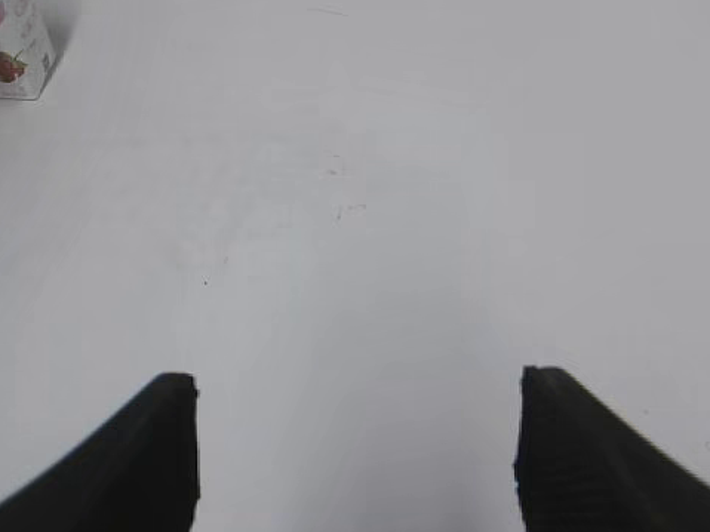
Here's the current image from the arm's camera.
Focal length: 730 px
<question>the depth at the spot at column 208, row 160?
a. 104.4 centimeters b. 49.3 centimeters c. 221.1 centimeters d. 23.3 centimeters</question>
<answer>b</answer>
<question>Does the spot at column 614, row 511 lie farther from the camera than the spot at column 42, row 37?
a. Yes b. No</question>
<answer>b</answer>
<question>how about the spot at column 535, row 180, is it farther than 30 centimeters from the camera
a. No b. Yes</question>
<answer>b</answer>
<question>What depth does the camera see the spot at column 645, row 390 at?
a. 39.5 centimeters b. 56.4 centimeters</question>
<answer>a</answer>
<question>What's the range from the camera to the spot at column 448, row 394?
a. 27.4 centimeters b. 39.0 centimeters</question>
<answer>b</answer>
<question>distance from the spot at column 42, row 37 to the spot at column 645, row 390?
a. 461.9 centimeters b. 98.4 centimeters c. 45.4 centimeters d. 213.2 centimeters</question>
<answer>c</answer>
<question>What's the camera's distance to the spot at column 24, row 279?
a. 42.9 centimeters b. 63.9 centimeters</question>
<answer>a</answer>
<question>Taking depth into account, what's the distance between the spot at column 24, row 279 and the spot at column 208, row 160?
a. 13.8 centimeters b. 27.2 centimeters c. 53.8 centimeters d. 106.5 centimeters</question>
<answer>a</answer>
